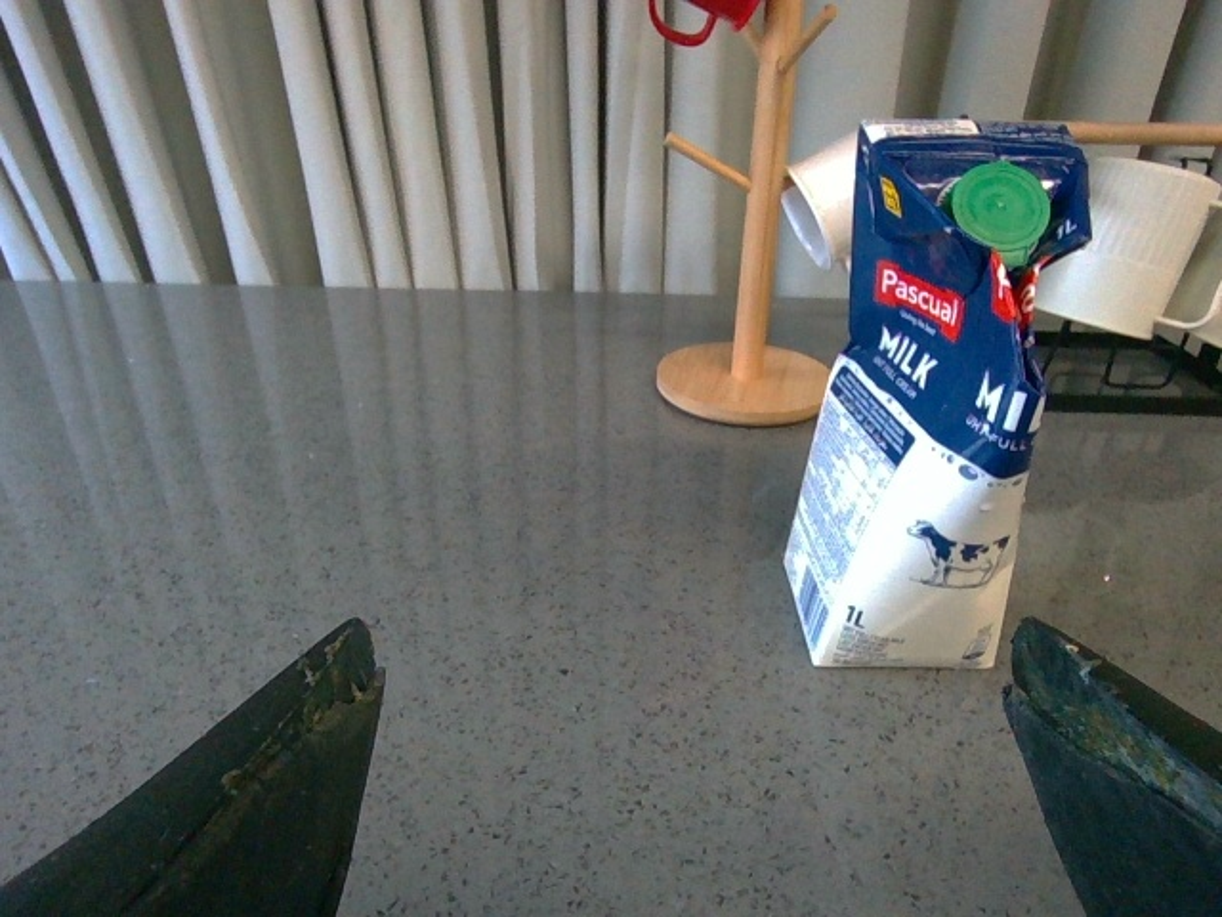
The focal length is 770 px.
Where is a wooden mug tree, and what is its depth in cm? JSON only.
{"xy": [749, 383], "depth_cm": 53.7}
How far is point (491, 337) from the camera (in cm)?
65.6
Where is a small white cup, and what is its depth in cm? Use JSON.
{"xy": [1114, 285], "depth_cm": 47.1}
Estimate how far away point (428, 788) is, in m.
0.253
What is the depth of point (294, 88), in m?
0.666
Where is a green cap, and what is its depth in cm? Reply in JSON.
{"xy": [999, 201], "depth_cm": 23.0}
